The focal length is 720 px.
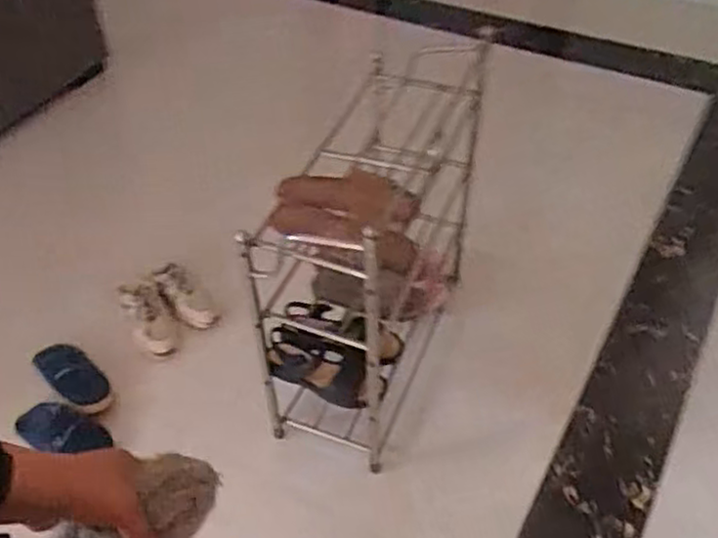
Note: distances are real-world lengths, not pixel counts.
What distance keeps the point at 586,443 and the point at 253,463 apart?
0.641 m

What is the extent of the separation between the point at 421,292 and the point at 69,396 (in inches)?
28.44

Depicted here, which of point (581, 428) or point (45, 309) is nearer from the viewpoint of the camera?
point (581, 428)

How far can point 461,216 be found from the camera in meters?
1.452

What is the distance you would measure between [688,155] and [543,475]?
91.3cm

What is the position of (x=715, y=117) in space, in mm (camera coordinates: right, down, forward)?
(863, -367, 1830)

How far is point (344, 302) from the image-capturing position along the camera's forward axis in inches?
49.49

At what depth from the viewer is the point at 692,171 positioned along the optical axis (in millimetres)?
1789

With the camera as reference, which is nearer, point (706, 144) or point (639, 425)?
point (639, 425)

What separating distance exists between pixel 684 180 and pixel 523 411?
0.773 m

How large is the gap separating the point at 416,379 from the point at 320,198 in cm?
52.6

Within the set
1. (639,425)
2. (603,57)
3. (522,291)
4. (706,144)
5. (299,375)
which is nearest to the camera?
(299,375)

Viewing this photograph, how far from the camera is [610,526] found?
1.280 m

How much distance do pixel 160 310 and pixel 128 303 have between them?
77 mm

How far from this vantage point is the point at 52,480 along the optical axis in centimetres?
48.6

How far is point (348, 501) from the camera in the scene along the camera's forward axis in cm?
131.0

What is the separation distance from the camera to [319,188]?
109.6cm

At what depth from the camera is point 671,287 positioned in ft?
5.416

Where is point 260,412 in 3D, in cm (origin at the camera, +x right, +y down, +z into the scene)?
(-19.5, 28.2, 139.8)

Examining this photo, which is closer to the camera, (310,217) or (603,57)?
(310,217)

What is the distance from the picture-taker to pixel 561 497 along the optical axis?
133.5 centimetres

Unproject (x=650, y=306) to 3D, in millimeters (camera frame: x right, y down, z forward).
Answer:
(632, 82, 1618)

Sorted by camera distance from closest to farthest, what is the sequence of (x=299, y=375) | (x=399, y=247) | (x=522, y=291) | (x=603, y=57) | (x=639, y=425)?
(x=399, y=247), (x=299, y=375), (x=639, y=425), (x=522, y=291), (x=603, y=57)
